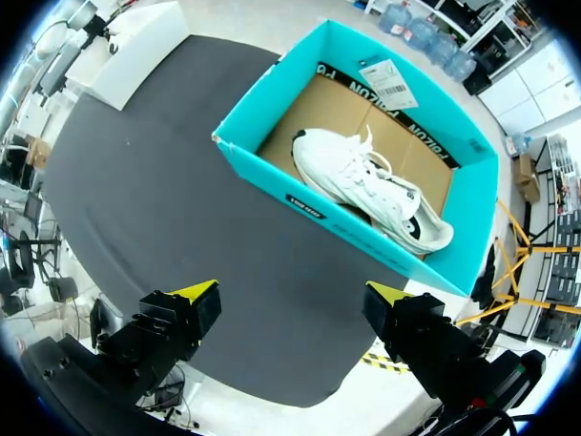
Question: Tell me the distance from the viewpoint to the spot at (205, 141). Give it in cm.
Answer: ~33.9 cm.

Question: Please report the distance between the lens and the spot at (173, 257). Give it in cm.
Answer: ~32.4 cm.

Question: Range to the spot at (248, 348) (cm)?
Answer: ~32.3 cm.

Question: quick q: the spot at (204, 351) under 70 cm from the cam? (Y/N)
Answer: Y.

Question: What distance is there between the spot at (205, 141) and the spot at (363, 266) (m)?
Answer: ~0.374 m.

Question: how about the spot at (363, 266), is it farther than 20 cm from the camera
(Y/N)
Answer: Y.

